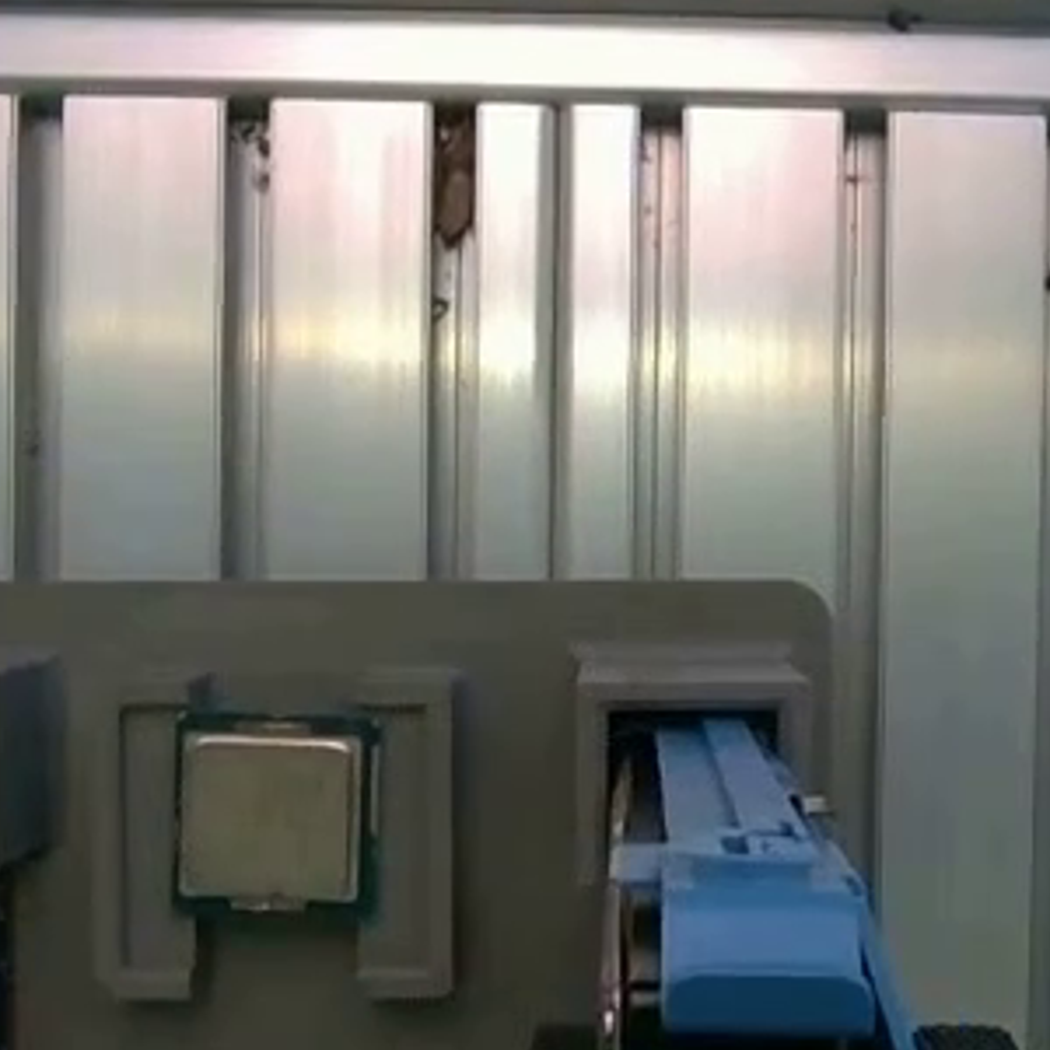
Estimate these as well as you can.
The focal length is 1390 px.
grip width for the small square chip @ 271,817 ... 3.4 cm
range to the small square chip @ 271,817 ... 24.7 cm
